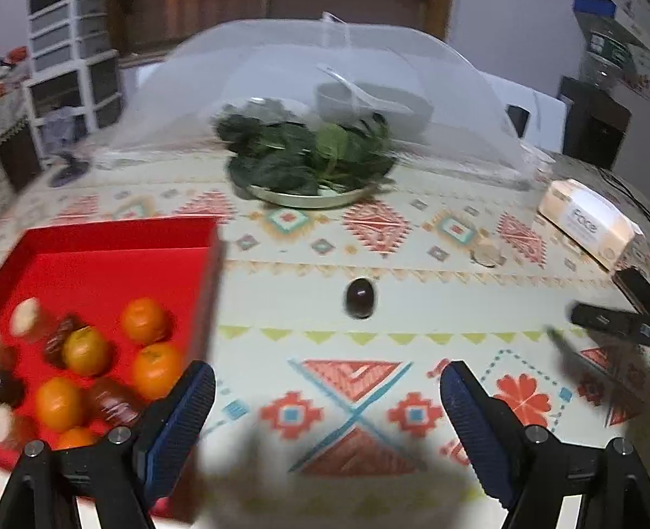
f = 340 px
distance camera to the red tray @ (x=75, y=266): 26.1 centimeters
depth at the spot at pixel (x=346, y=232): 33.0 centimeters
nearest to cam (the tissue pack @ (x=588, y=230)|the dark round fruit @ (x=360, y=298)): The dark round fruit
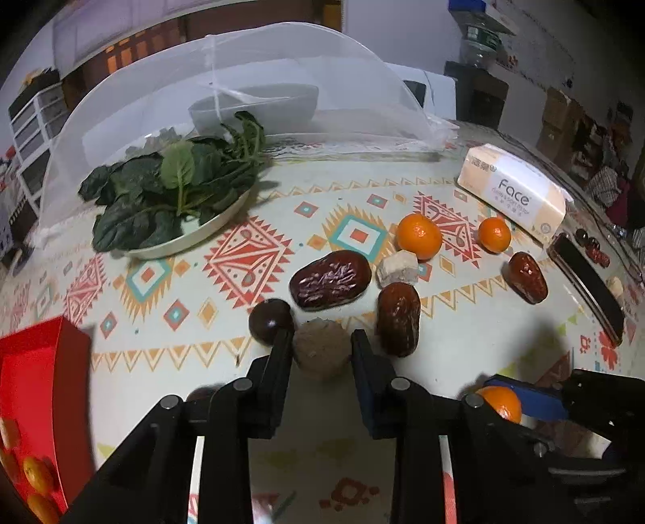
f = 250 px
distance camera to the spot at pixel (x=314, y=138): 27.5 centimeters
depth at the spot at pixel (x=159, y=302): 15.8 centimeters
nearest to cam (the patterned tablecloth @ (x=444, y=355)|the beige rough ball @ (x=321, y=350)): The beige rough ball
